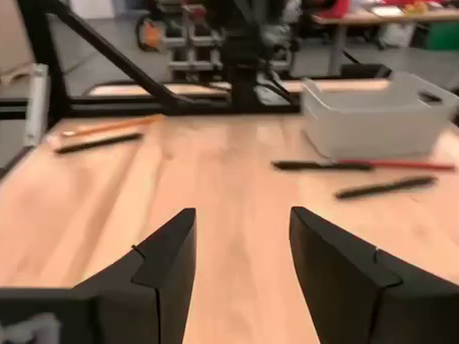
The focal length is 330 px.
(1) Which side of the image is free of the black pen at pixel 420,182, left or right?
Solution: Left
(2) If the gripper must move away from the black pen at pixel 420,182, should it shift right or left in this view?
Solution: Left
